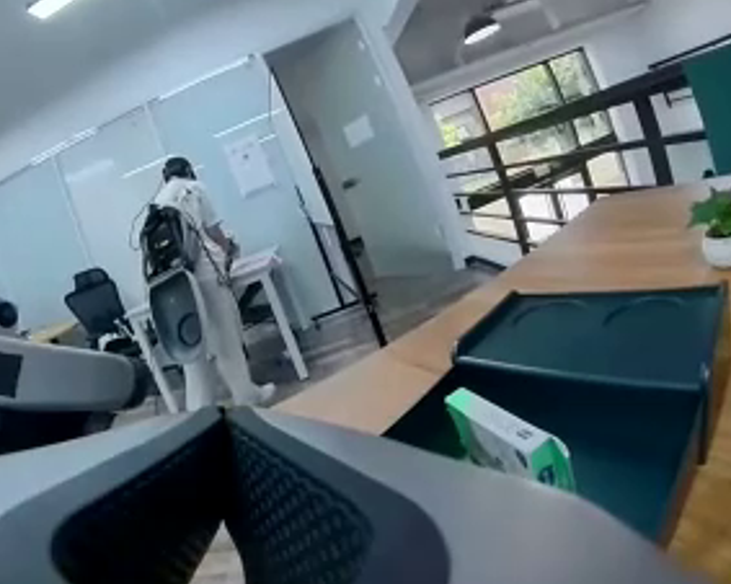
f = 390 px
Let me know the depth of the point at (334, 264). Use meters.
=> 3.274 m.
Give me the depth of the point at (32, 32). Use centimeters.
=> 202.4 cm.
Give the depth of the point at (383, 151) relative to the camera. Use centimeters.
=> 342.1 cm.
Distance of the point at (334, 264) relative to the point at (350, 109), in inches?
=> 58.6 in.
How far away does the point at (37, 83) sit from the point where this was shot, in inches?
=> 99.5 in.
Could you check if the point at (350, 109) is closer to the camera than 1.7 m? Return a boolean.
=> False
